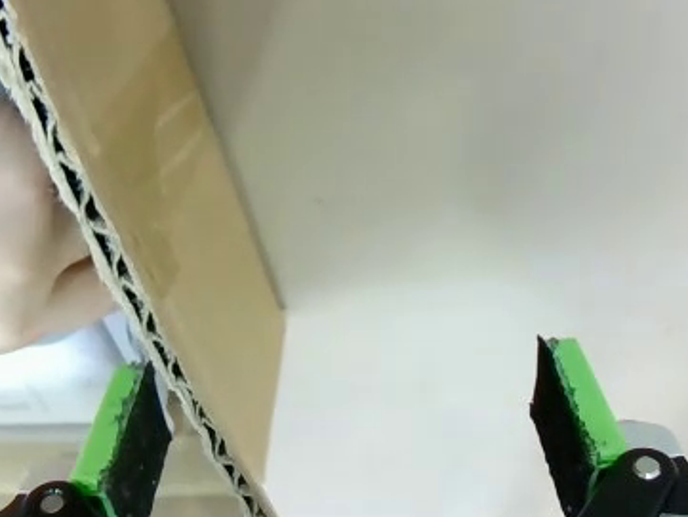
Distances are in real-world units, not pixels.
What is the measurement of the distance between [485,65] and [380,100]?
0.139ft

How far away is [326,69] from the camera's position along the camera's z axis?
10.01 inches

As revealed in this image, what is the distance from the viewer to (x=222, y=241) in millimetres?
260

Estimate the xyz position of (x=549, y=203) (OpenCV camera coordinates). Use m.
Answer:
(0.088, -0.023, 0.286)

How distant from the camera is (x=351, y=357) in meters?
0.346

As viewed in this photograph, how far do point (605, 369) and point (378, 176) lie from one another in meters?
0.166

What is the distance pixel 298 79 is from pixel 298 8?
0.028m

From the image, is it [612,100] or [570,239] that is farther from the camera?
[570,239]

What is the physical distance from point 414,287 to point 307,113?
9.8cm

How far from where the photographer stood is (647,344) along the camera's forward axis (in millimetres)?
335

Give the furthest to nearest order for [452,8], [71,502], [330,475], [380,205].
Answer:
[330,475] → [380,205] → [452,8] → [71,502]

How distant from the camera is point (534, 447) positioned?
0.387m

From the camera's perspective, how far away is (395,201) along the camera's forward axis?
0.289 m

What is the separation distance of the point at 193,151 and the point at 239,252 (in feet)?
0.174

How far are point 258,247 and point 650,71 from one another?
0.182 meters

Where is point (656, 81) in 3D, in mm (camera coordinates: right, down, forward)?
(124, -68, 250)

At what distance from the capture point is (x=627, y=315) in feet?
1.061

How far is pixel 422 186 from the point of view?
284 millimetres

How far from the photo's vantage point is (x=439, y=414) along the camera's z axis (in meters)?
0.371

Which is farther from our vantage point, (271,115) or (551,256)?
(551,256)

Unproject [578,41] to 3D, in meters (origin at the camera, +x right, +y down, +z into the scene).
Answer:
(0.089, -0.080, 0.242)

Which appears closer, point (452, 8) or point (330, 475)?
point (452, 8)

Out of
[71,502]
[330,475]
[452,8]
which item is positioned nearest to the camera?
[71,502]
